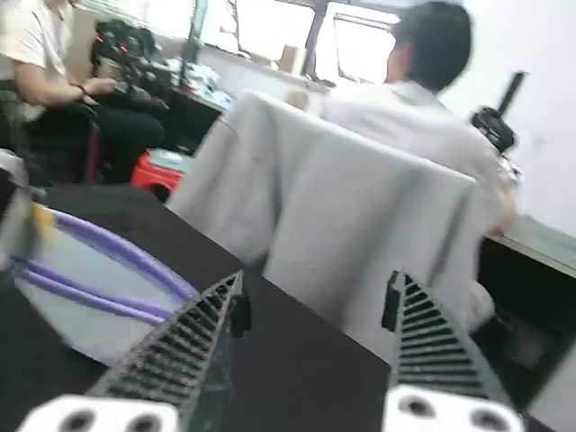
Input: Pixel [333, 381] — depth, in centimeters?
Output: 43.0
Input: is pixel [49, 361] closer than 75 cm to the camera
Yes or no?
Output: Yes.
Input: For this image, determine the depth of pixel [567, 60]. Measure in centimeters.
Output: 171.3
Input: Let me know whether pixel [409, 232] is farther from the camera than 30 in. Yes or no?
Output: No.
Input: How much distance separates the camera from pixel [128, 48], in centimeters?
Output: 215.1
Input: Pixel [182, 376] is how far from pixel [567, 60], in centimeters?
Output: 213.9
